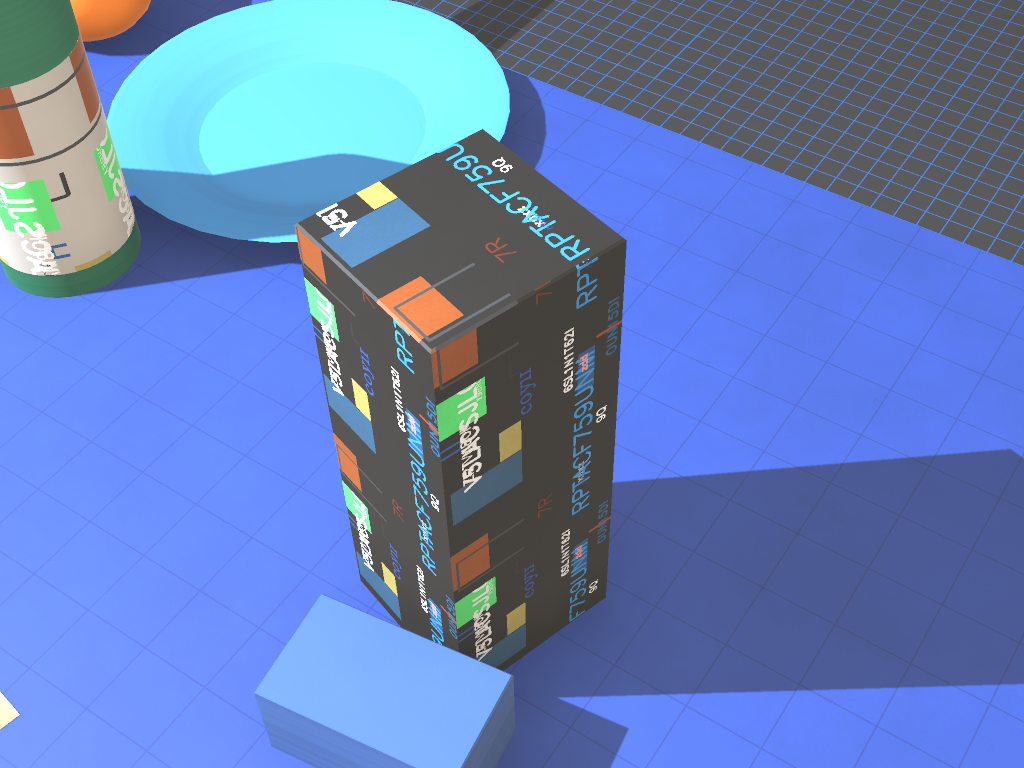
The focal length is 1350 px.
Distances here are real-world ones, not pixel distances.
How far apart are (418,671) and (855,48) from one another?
1536 mm

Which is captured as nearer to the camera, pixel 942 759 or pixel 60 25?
pixel 942 759

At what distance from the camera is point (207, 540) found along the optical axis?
561 mm

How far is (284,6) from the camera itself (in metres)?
0.792

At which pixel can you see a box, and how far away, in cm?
(472, 393), 39.1 cm

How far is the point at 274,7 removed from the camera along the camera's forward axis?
791 millimetres

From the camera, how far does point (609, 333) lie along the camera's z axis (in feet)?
1.378

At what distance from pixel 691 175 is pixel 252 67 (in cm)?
26.0

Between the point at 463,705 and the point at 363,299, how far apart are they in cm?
15.6

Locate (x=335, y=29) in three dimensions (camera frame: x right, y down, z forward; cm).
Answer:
(-10.3, -20.6, 78.6)

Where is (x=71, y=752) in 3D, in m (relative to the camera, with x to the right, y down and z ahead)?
(-0.163, 0.136, 0.499)

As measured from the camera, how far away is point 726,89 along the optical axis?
176.2 centimetres

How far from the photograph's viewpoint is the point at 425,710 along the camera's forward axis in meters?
0.461

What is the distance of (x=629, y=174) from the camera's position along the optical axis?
0.712m

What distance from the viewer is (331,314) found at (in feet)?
1.363

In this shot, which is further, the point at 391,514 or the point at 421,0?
the point at 421,0

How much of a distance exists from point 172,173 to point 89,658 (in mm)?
280

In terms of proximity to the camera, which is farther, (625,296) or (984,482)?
(625,296)
